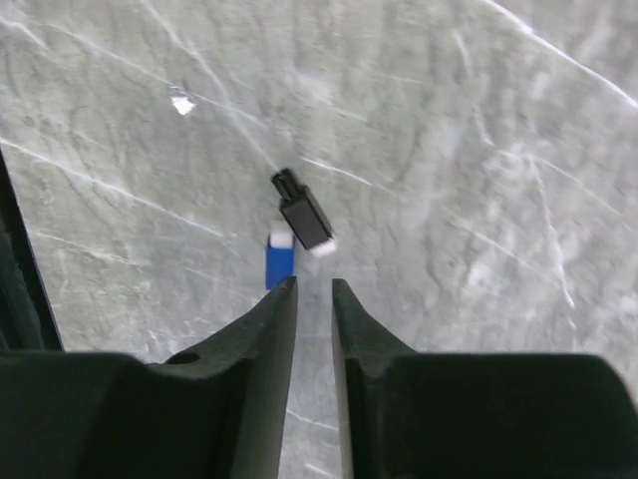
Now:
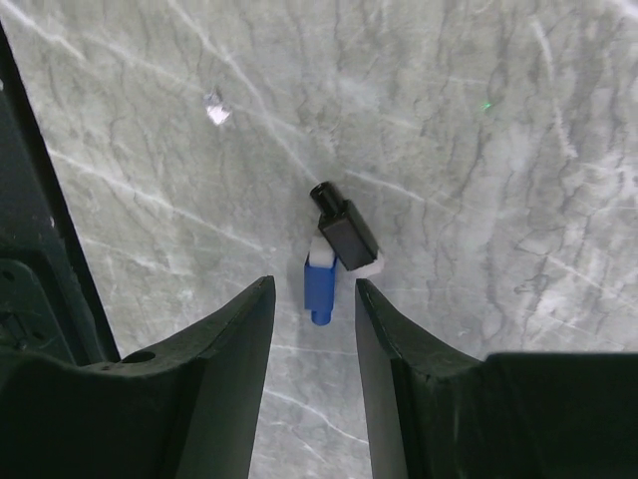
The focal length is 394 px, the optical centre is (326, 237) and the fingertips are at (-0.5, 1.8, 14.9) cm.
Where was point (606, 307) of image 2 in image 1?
[521, 275]
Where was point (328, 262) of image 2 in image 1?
[288, 244]
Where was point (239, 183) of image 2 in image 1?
[202, 171]
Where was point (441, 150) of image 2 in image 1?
[385, 139]
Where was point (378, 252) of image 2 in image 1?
[332, 233]
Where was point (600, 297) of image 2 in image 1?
[516, 266]
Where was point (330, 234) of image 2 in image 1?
[290, 216]
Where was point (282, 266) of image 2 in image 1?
[242, 251]
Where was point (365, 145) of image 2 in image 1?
[320, 134]
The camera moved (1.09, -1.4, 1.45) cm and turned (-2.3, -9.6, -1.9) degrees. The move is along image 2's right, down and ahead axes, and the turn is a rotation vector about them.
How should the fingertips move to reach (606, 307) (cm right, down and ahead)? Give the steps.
Match in image 1: (521, 275)
Lens distortion: small
Without the rotation = (521, 275) rotated by (2.3, 9.6, 1.9) degrees = (609, 271)
Shift in y = 271 - 307 = -36 px
Pixels from centre = 271 - 237 = 34 px
Depth = (focal length * move down - pixels from centre * move ahead) / shift = (394 * (-1.4) - 34 * 1.45) / (-36) = (-551.6 - 49.3) / (-36) = -600.9 / (-36) = 16.7 cm
Right of the camera: about 12.1 cm
Down from the camera: about 3.0 cm
From the fingertips = (right, down, depth) - fingertips = (12.1, 3.0, 16.7) - (-0.5, 1.8, 14.9) = (12.6, 1.2, 1.8) cm
Is that point where the fingertips would close? no
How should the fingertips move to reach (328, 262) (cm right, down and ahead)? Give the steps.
Match in image 1: (288, 244)
Lens distortion: small
Without the rotation = (288, 244) rotated by (2.3, 9.6, 1.9) degrees = (354, 228)
Shift in y = 228 - 262 = -34 px
Pixels from centre = 228 - 237 = -9 px
Depth = (focal length * move down - pixels from centre * move ahead) / shift = (394 * (-1.4) - (-9) * 1.45) / (-34) = (-551.6 - (-13.05)) / (-34) = -538.55 / (-34) = 15.8 cm
Right of the camera = (x - centre x) * depth / focal length = (328 - 326) * 15.8 / 394 = 0.1 cm
Down from the camera = (y - centre y) * depth / focal length = (262 - 237) * 15.8 / 394 = 1.0 cm
From the fingertips = (right, down, depth) - fingertips = (0.1, 1.0, 15.8) - (-0.5, 1.8, 14.9) = (0.6, -0.8, 0.9) cm
Is that point where the fingertips would close? maybe
